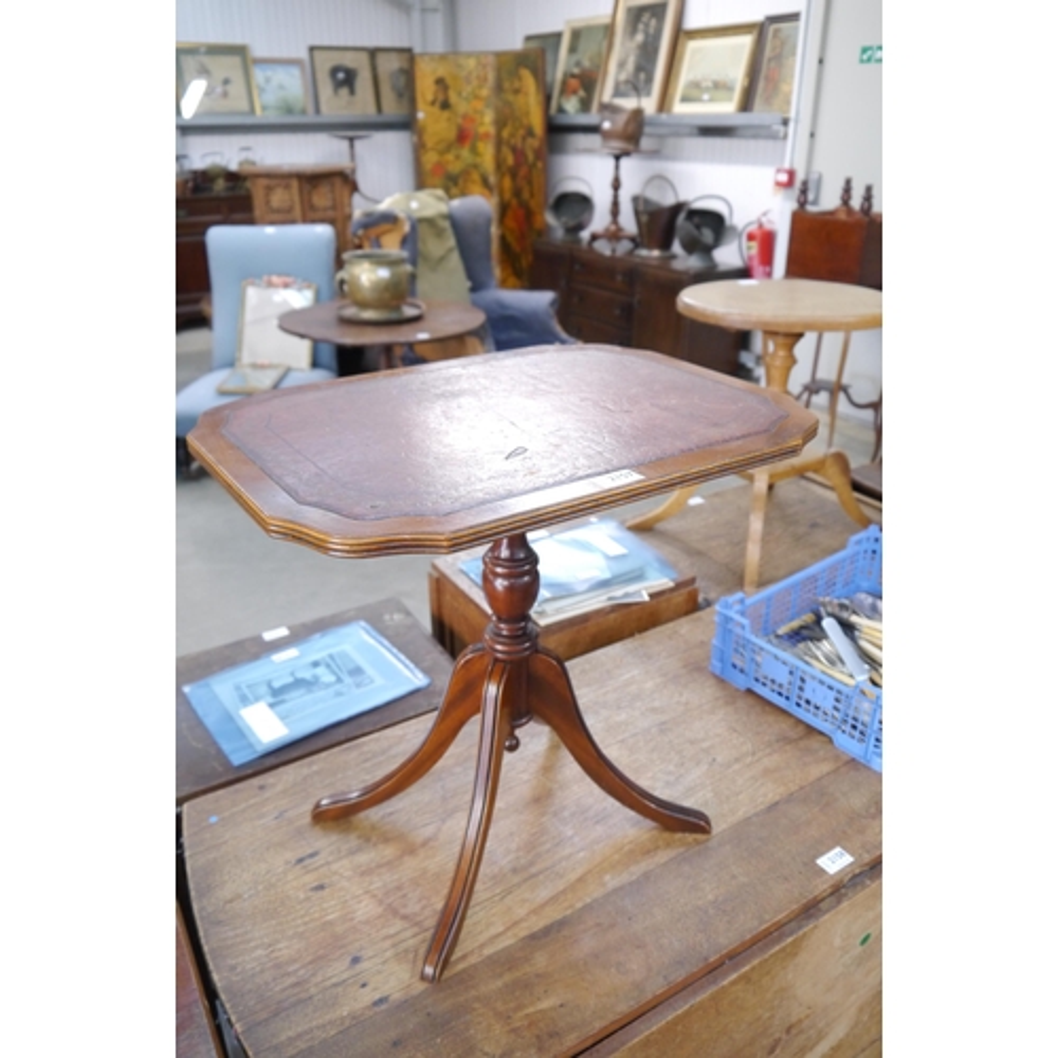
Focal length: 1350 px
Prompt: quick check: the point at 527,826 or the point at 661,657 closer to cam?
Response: the point at 527,826

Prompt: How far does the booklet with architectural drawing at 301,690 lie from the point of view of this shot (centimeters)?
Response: approx. 165 centimetres

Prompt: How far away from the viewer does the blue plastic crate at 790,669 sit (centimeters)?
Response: approx. 159 centimetres

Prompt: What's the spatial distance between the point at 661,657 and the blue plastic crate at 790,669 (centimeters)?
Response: approx. 18 centimetres

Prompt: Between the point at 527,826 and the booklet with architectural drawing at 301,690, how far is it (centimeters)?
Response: approx. 36 centimetres

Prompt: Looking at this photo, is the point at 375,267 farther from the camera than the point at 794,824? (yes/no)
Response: yes

